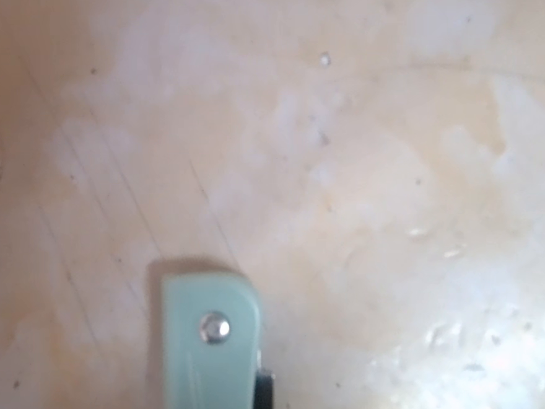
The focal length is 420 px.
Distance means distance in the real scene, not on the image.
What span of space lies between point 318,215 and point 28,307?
0.070m

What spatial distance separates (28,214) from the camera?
9.0 centimetres

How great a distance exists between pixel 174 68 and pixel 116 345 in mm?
60

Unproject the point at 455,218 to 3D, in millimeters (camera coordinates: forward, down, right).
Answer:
(94, 4, 37)

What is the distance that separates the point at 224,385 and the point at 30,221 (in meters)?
0.057

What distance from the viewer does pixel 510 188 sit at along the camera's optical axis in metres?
0.095

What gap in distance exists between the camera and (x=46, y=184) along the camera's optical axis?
0.090 metres

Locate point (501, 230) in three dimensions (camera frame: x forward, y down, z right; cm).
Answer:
(9.4, 0.6, 4.6)

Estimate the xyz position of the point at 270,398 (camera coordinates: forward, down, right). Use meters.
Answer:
(0.089, 0.040, -0.001)

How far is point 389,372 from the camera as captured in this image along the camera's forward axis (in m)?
0.092

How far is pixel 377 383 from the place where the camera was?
0.300 feet

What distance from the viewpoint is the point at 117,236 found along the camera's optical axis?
9.1 cm

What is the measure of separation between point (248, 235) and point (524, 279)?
58mm

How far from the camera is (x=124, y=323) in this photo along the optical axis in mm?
90

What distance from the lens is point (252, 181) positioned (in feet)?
0.303

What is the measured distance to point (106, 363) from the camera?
8.9 cm

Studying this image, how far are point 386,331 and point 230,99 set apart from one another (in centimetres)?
5.8

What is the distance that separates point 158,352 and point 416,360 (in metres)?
0.057
